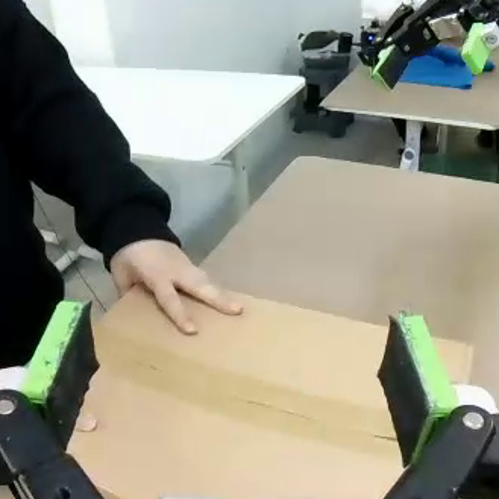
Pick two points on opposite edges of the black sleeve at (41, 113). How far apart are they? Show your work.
True size ≈ 11.1 cm
Edges: (7, 137), (83, 84)
Apparent size = √((83 − 7)² + (137 − 84)²) = 93 px
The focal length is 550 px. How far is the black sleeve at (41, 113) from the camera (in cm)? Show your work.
Distance from the camera = focal length × true size ÷ apparent size = 550 × 11.1 ÷ 93 = 65.6 cm
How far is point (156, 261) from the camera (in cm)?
56.5
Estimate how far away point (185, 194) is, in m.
2.332
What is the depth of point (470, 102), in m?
1.588
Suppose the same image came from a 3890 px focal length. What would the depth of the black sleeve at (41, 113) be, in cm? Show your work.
Distance from the camera = focal length × true size ÷ apparent size = 3890 × 11.1 ÷ 93 = 464.3 cm
